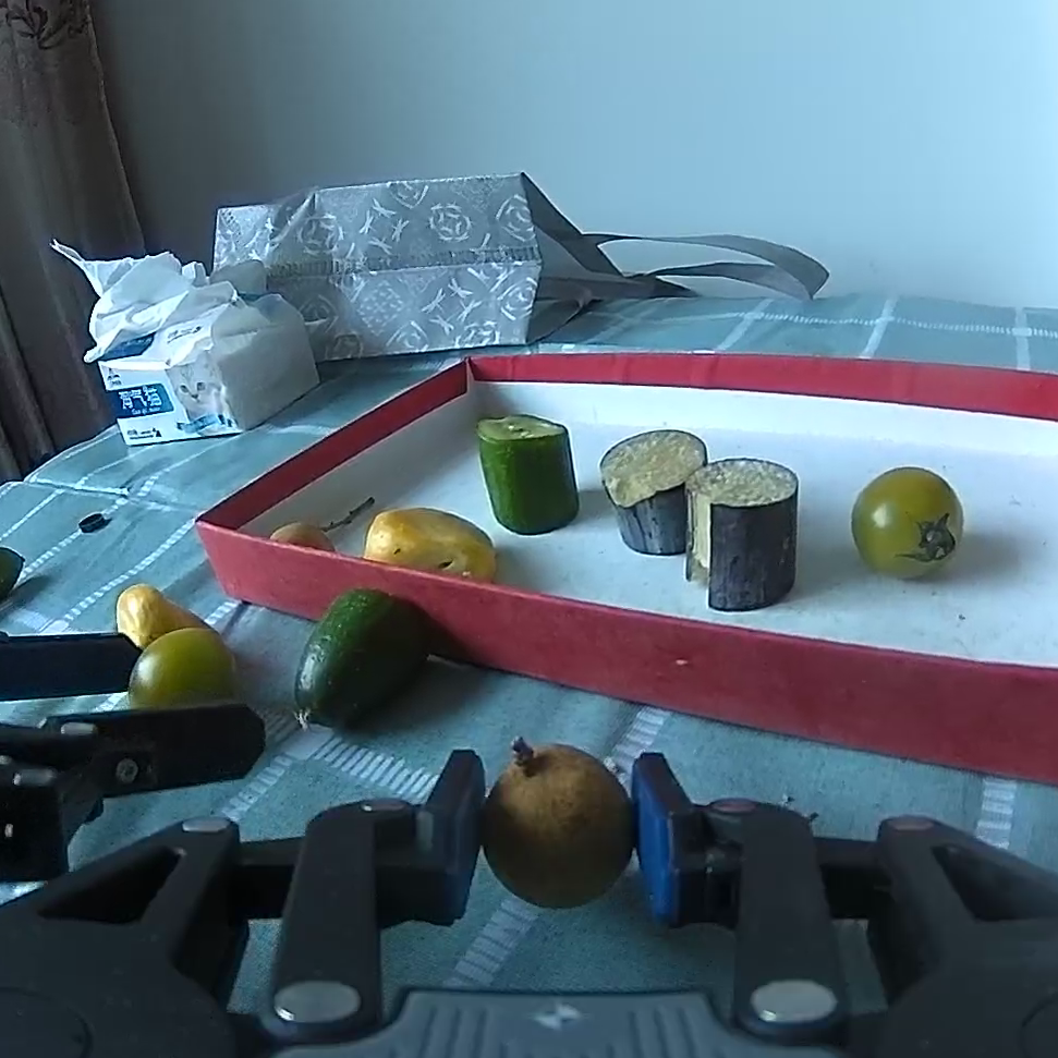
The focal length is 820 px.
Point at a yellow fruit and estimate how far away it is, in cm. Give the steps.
Location: (423, 539)
Endpoints: (368, 529), (493, 551)
Size in the image = √((493 − 368)² + (551 − 529)²) = 127 px
Physical size ≈ 4.3 cm
Distance = focal length × physical size ÷ size in the image = 820 × 4.3 ÷ 127 = 27.8 cm
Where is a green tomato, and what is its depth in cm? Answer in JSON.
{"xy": [187, 667], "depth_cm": 21.2}
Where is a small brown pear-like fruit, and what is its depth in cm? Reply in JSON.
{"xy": [557, 819], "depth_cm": 12.0}
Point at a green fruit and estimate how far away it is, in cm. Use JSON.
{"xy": [908, 520], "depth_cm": 22.0}
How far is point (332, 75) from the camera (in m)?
0.81
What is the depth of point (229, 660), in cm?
22.2
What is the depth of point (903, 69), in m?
0.55
